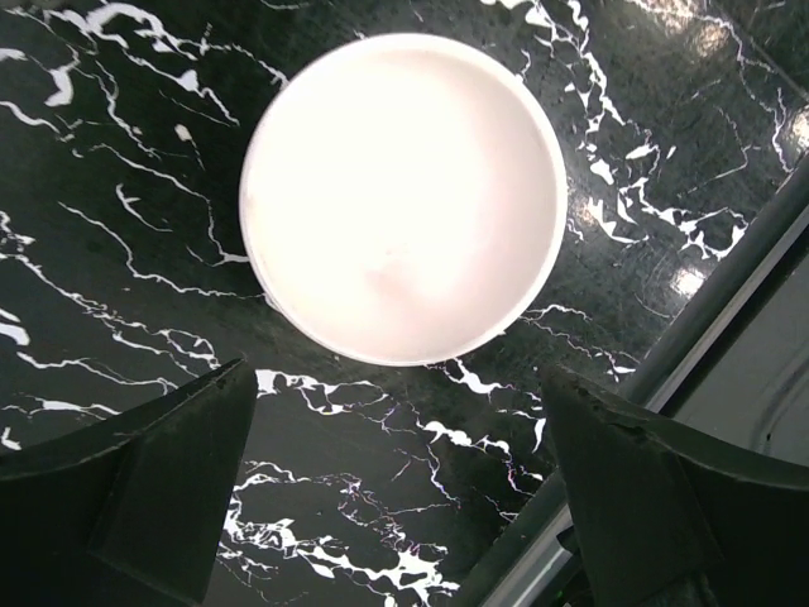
[request] Where in the image can you see the white bowl?
[reply] (402, 195)
